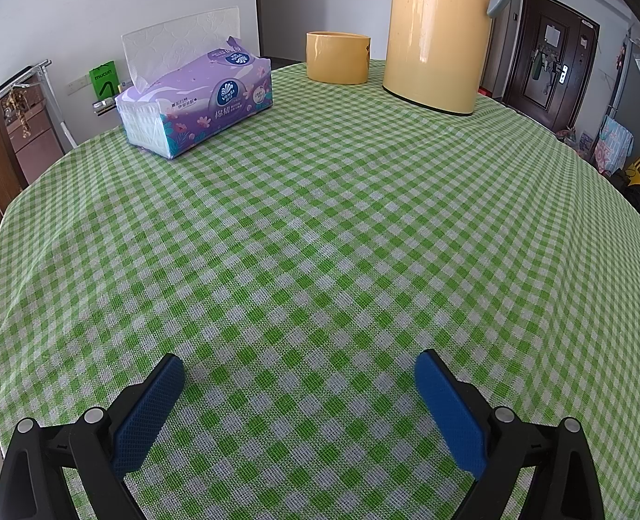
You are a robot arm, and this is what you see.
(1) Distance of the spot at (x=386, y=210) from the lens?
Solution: approximately 0.170 m
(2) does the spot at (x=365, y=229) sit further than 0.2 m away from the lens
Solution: no
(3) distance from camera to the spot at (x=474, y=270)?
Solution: approximately 0.145 m
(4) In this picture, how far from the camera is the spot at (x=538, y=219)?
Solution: approximately 0.183 m
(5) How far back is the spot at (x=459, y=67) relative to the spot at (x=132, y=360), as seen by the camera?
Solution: approximately 0.145 m
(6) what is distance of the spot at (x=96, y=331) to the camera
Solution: approximately 0.107 m
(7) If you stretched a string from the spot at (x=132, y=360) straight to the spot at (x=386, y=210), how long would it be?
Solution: approximately 0.160 m
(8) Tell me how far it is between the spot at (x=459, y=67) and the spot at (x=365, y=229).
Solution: approximately 0.265 m
